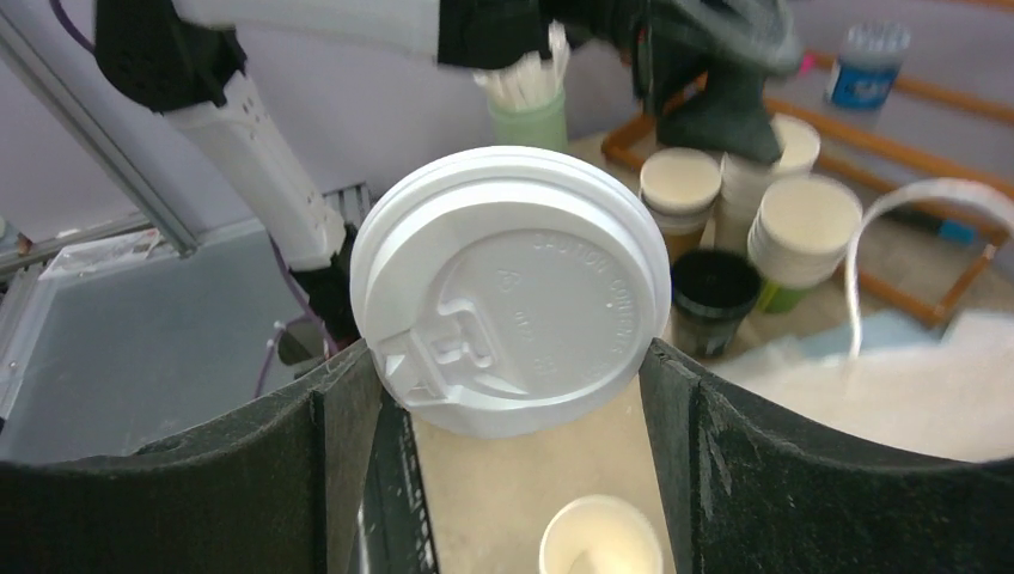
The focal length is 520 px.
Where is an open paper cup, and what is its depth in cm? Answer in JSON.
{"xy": [598, 542], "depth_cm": 39.1}
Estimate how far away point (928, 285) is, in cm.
59.5
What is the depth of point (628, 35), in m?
0.283
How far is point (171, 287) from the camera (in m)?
0.780
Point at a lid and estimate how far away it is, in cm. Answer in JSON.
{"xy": [514, 287], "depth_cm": 13.0}
